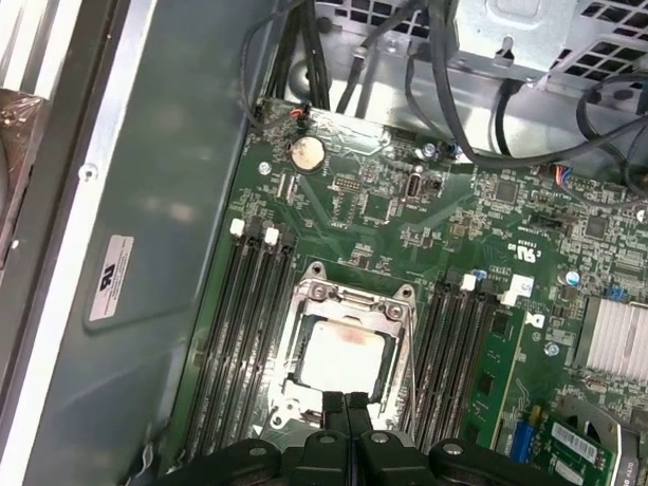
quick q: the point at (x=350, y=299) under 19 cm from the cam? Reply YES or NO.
NO

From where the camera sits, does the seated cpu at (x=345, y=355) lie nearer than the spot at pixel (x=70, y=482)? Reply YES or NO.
NO

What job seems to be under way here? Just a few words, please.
Working on computer hardware

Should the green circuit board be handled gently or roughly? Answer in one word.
Gently

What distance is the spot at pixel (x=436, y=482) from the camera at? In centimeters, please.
8.9 cm

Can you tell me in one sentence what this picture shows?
A black gripper reaches over a green circuit board inside an open metal computer case, with a processor in its socket, memory slots on both sides and dark cables along the top.

